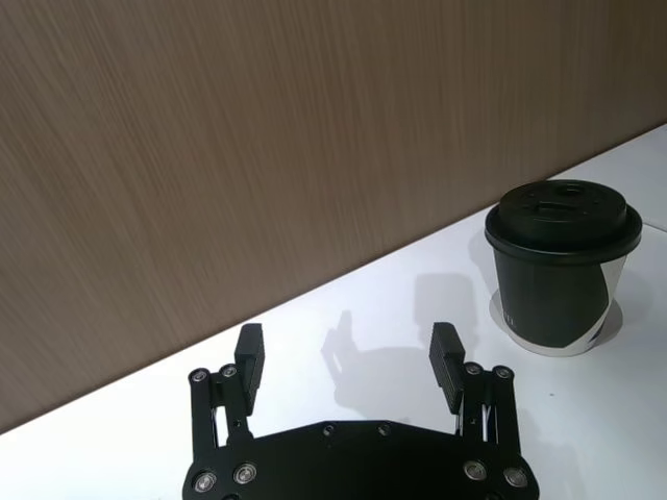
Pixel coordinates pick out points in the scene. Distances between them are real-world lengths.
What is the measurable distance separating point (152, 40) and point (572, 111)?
1.602 ft

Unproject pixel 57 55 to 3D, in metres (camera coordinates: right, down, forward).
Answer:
(-0.173, -0.118, 0.254)

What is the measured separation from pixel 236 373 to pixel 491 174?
0.408 m

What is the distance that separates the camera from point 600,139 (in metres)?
0.569

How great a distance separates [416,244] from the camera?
446 millimetres

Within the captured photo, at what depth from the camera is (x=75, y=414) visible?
12.43 inches

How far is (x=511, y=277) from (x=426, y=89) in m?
0.215

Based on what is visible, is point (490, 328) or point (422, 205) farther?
point (422, 205)

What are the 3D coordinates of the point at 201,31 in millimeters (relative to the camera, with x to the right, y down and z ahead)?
(-94, -149, 287)

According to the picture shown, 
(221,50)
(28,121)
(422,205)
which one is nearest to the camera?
(28,121)

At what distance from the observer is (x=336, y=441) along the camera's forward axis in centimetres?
11.3

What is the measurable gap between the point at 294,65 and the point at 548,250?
23.1 centimetres

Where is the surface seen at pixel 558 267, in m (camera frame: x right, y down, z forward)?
(0.127, 0.013, 0.232)

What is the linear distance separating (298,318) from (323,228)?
0.086 meters

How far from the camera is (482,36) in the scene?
0.401 meters

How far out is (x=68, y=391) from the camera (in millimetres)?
325

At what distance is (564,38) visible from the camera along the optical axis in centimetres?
46.6

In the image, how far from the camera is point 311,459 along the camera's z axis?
108 millimetres

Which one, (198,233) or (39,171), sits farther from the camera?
(198,233)

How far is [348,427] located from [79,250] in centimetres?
26.7

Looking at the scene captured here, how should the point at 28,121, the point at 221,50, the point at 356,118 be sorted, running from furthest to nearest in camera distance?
the point at 356,118 > the point at 221,50 > the point at 28,121

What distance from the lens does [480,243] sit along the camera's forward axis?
1.401ft

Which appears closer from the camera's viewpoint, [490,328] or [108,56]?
[108,56]
